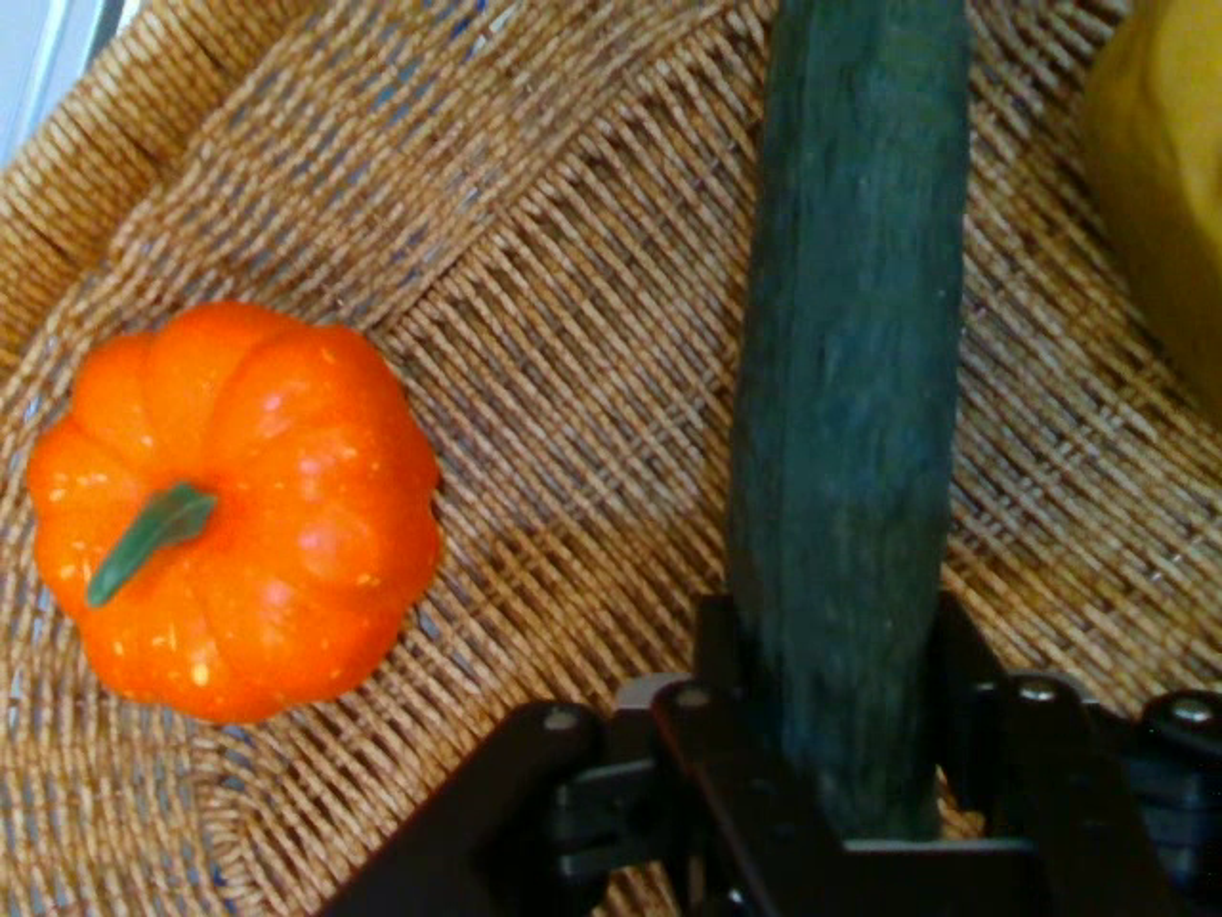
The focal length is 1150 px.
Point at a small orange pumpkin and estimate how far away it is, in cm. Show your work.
Location: (230, 507)
Edges: (167, 328), (307, 702)
Span in pixels = √((307 - 167)² + (702 - 328)²) = 399 px
Actual span ≈ 7.6 cm
Distance from the camera = focal length × actual span / span in pixels = 1150 × 7.6 / 399 = 21.9 cm
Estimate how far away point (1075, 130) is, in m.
0.226
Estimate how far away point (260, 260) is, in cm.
24.9
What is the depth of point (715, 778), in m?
0.116
